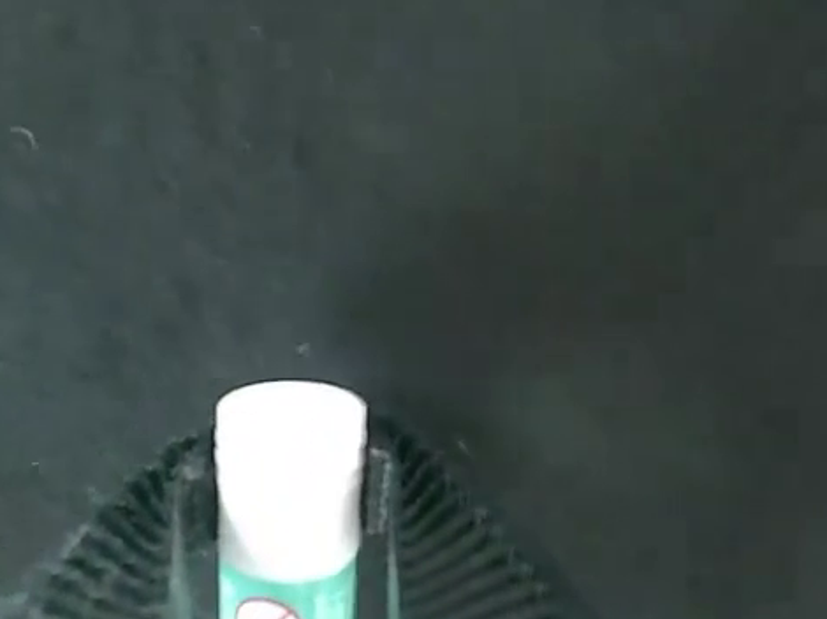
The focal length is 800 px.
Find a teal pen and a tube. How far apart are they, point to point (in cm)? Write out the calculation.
Teal pen: pixel (287, 618), depth ≈ 12.4 cm
Tube: pixel (291, 454), depth ≈ 11.8 cm
Offset across the image ≈ 2.6 cm
Depth offset = 12.4 − 11.8 = 0.6 cm
Total distance = √(offset across the image² + depth offset²) = √(2.6² + 0.6²) = 2.7 cm
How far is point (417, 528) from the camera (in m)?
0.106
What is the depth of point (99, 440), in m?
0.156
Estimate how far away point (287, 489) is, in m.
0.117
